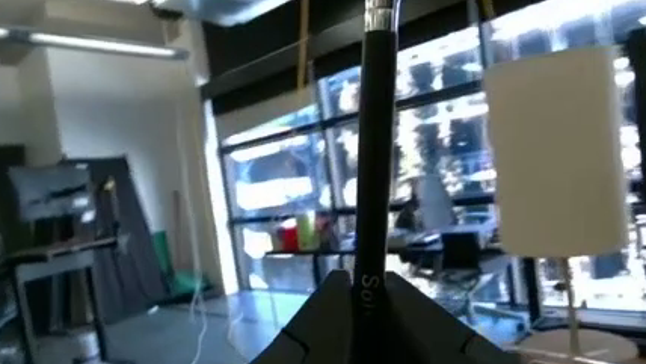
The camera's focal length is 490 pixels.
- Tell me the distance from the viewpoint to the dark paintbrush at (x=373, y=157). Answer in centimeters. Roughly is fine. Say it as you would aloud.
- nine centimetres
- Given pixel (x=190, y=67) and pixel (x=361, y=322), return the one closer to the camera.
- pixel (x=361, y=322)
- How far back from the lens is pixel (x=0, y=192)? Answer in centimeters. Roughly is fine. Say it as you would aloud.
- three hundred sixteen centimetres
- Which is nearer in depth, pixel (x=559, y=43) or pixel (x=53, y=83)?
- pixel (x=559, y=43)
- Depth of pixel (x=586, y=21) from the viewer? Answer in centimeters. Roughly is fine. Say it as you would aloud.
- two hundred seventy-eight centimetres
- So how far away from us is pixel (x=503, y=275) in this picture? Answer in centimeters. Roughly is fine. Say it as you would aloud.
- three hundred sixteen centimetres
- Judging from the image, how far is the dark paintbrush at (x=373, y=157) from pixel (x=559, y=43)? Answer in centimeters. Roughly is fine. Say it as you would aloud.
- three hundred twenty-two centimetres
